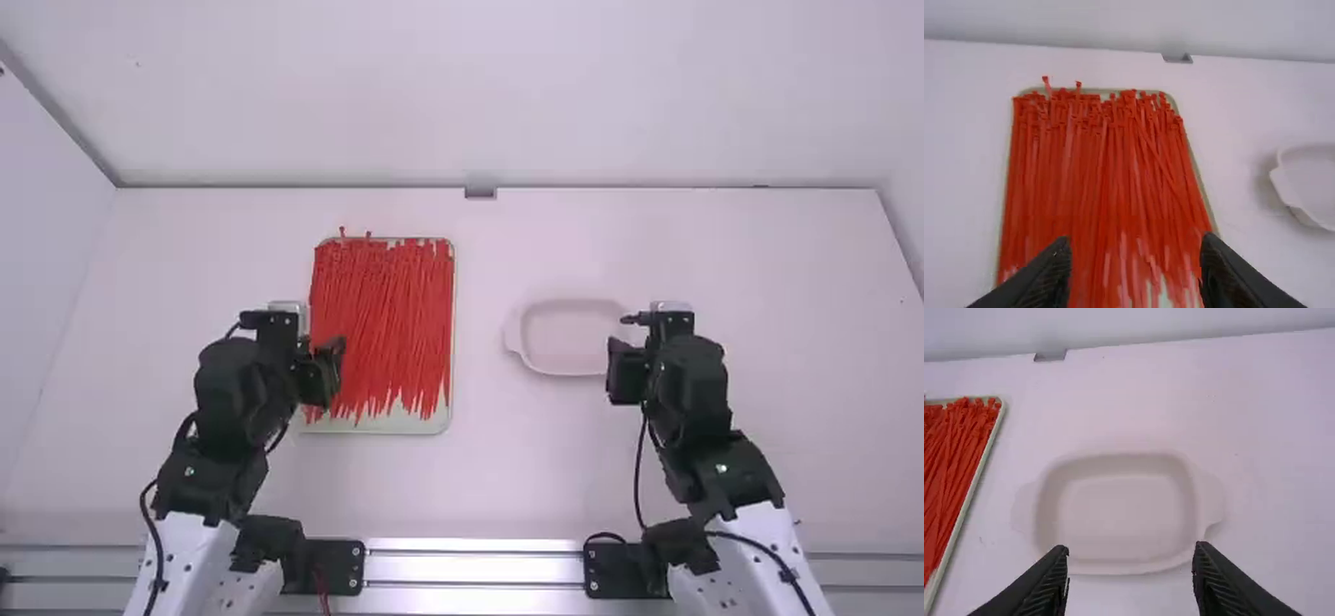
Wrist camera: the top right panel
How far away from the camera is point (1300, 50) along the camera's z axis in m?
0.622

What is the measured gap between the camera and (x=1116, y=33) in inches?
19.83

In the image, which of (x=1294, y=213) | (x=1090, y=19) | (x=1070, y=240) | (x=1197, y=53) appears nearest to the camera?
(x=1070, y=240)

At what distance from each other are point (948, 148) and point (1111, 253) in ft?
0.835

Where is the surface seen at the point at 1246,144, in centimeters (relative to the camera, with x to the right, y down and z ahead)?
(19.4, -2.2, 43.4)

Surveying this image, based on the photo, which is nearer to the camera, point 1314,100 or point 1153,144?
point 1153,144

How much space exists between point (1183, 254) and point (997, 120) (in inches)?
12.54

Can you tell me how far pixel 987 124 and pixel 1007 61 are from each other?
5.62 inches

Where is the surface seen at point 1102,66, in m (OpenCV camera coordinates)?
(-0.061, -0.170, 0.475)

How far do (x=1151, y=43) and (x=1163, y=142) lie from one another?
0.268 meters

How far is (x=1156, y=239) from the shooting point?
1.001ft

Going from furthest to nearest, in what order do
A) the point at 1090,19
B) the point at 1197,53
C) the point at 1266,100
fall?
the point at 1197,53 → the point at 1266,100 → the point at 1090,19

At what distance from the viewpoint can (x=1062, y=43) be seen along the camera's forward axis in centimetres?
50.2

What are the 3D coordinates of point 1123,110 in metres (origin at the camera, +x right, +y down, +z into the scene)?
(-0.018, -0.074, 0.404)

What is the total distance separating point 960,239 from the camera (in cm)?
27.2

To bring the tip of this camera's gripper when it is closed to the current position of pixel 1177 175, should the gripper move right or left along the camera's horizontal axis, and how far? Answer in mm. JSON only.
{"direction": "right", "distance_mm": 61}

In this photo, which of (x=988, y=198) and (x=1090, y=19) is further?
(x=1090, y=19)

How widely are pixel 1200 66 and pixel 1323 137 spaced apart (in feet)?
0.916

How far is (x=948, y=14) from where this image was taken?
42.4 centimetres

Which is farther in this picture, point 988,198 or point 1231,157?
point 1231,157

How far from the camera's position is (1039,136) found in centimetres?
34.6

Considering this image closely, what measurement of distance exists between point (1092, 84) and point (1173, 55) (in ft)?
0.730

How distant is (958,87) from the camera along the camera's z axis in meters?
0.385

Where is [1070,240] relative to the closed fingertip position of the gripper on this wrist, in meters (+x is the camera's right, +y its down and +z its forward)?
(-0.074, 0.061, 0.190)

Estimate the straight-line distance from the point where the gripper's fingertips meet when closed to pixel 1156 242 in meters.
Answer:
0.220

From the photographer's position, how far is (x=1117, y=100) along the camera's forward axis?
0.419 meters

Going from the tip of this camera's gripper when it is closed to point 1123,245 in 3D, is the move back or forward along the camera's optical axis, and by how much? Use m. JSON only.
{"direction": "forward", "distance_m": 0.199}
